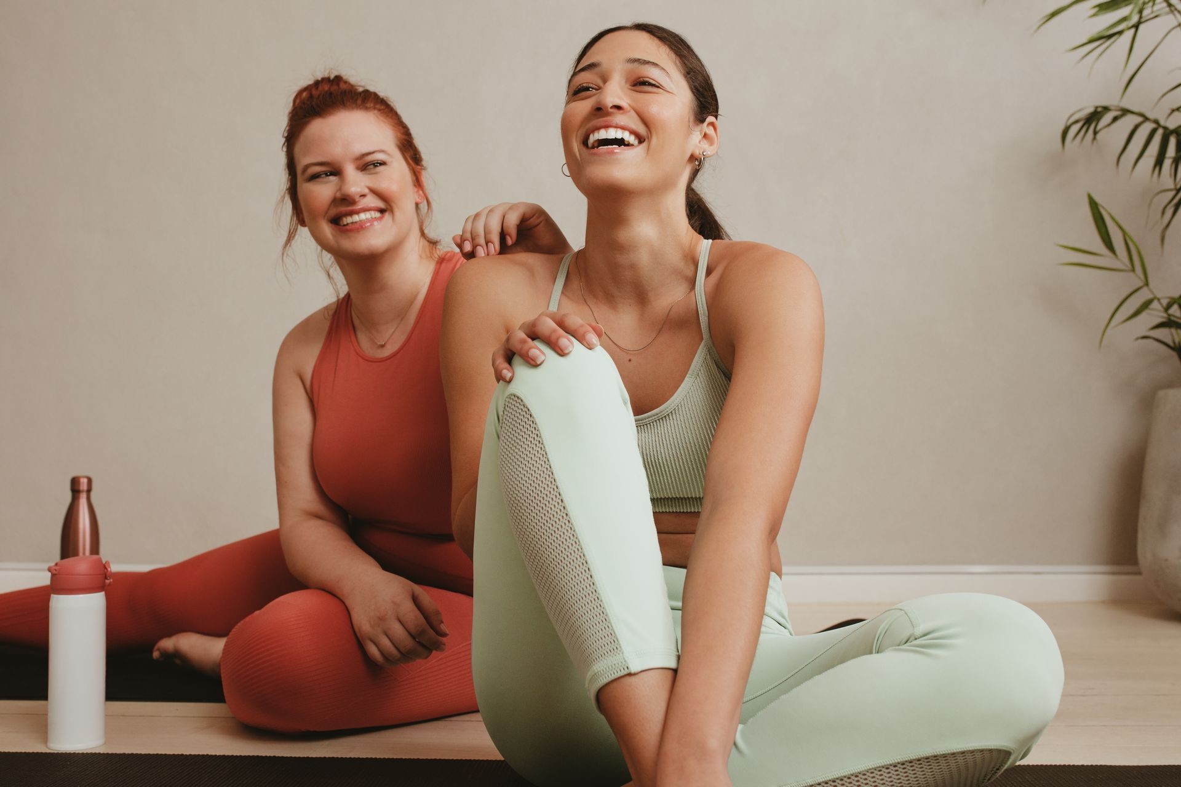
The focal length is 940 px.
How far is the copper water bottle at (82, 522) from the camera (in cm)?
142.7
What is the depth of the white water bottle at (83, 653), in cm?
127.2
